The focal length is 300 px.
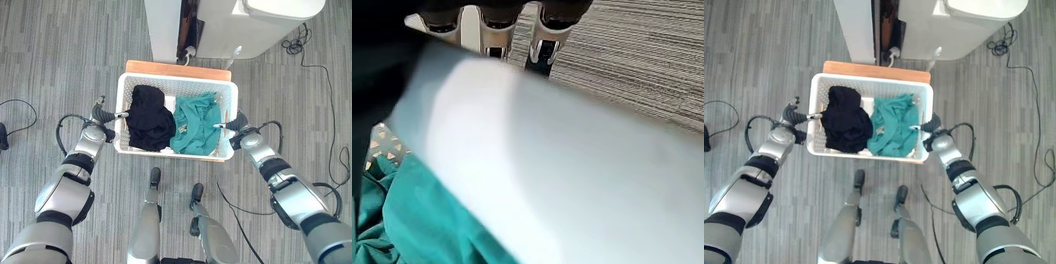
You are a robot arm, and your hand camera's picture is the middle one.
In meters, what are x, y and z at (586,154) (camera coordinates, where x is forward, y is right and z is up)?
(0.058, 0.010, -0.004)

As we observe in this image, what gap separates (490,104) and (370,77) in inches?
0.99

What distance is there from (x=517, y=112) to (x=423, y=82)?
0.025 m

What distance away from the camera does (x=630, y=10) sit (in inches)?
30.53

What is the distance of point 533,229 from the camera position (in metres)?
0.061

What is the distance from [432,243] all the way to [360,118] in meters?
0.103

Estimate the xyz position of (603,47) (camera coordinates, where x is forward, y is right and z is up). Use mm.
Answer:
(753, 164, 188)

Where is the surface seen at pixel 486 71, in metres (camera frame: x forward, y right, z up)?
(0.066, -0.009, 0.013)

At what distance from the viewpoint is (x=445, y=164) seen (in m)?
0.070

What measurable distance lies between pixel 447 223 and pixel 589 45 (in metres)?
0.700

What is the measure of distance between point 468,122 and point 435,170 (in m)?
0.018

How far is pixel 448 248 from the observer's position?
139mm

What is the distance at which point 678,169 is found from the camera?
54mm

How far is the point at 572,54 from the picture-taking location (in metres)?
0.775

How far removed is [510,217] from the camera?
63 millimetres

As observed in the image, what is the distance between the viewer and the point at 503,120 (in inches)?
2.49

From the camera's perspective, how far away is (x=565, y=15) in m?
0.107

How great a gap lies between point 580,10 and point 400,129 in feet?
0.221
